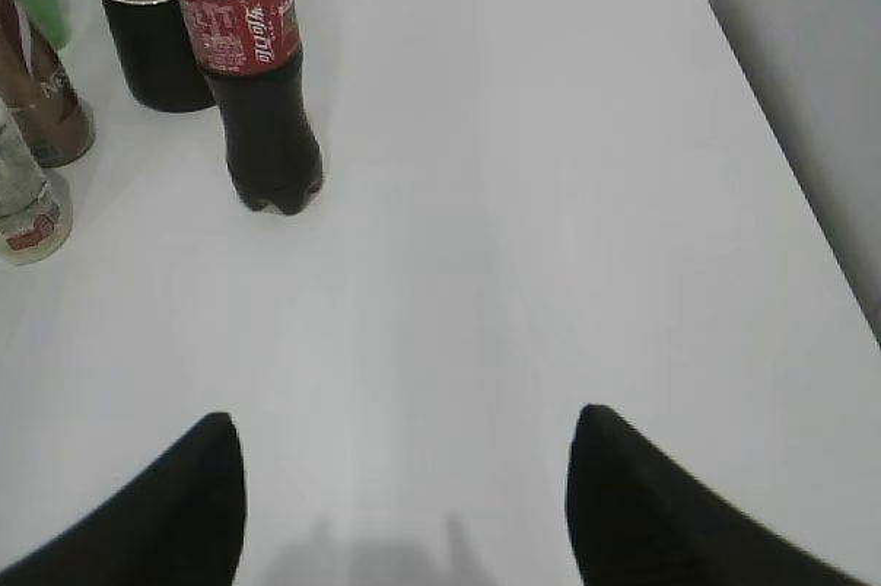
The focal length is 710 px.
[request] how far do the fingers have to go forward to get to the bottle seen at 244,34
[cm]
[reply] 29.8 centimetres.
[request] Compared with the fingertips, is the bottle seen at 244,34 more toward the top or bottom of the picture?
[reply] Top.
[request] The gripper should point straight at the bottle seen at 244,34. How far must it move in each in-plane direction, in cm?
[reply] Left: 7.9 centimetres / up: 5.3 centimetres.
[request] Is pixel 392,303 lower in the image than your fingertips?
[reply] No.
